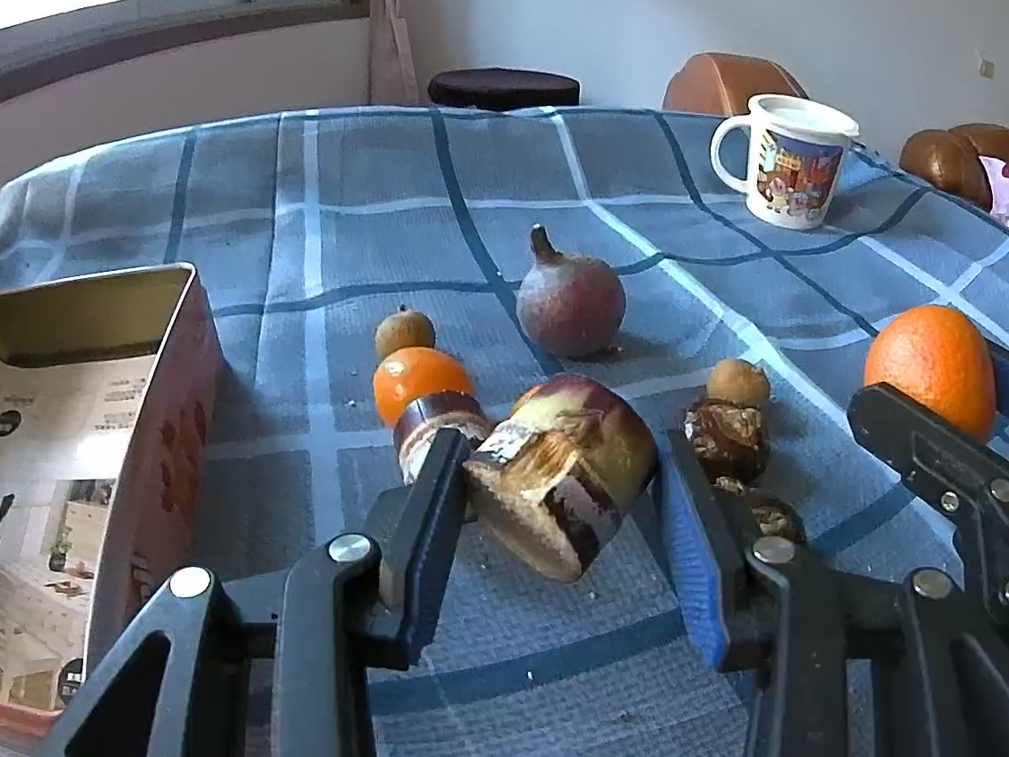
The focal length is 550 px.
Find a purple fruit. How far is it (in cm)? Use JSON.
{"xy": [573, 295], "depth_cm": 23.4}
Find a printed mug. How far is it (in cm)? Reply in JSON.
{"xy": [797, 137], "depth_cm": 38.5}
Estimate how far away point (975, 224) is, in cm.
36.0
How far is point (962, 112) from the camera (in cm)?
209.5
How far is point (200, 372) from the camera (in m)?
0.185
